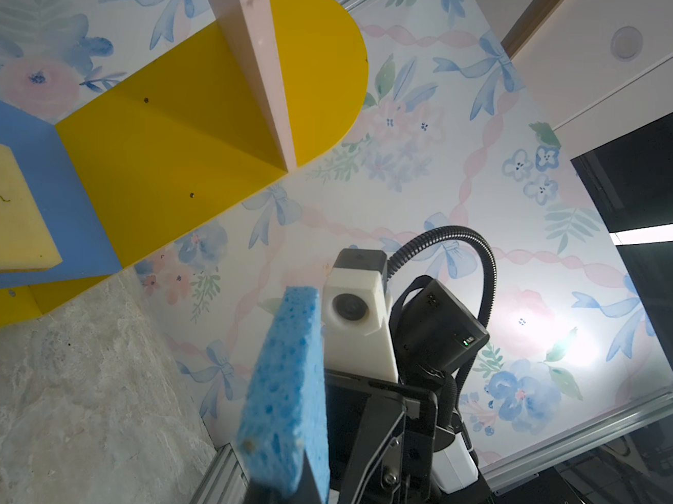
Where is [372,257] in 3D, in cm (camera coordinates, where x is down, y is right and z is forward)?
(0.4, 1.9, 21.0)

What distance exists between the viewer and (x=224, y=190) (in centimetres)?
42.7

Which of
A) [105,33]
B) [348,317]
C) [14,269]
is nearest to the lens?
[348,317]

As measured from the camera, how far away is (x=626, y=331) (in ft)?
2.690

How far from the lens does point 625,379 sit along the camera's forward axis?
0.824m

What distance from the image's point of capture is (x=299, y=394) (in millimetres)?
82

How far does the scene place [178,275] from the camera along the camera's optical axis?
797mm

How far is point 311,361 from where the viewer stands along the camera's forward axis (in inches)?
4.08

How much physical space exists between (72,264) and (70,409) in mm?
212

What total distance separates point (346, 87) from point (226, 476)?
0.733 metres

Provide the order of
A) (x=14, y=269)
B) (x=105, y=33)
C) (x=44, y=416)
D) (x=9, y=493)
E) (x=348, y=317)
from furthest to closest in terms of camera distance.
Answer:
(x=105, y=33)
(x=44, y=416)
(x=9, y=493)
(x=14, y=269)
(x=348, y=317)

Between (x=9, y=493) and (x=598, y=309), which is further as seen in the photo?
(x=598, y=309)

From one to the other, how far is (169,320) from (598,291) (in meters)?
0.952

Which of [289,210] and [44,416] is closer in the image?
[44,416]

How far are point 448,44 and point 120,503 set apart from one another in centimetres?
101.7

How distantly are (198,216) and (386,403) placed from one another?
0.327m

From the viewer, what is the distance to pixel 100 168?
0.412m

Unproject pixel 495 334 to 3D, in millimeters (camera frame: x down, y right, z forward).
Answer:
(171, 335, 810)

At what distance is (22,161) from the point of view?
321mm

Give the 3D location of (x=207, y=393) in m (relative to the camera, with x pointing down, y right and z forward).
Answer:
(0.323, -0.317, 0.782)

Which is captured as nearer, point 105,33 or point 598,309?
point 105,33

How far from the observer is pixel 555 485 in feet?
2.928

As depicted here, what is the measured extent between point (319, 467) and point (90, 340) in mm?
555
